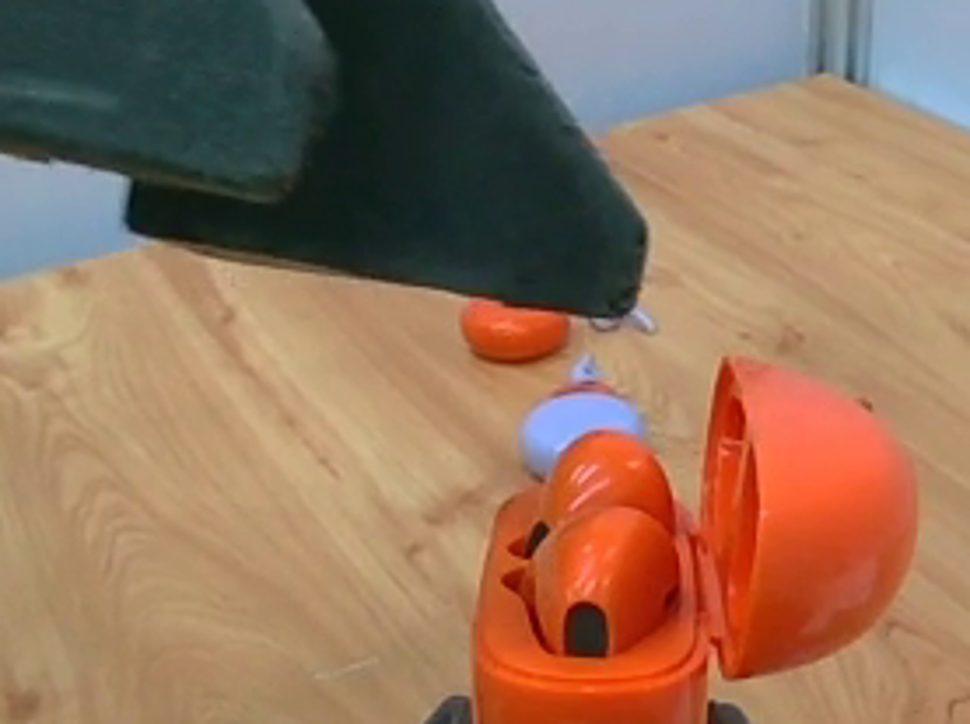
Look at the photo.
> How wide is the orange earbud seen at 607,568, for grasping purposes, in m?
Around 0.013 meters across.
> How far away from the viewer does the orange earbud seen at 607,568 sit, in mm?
It's 111 millimeters away.
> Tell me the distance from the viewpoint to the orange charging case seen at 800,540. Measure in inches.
The camera is 4.2 inches from the orange charging case seen at 800,540.
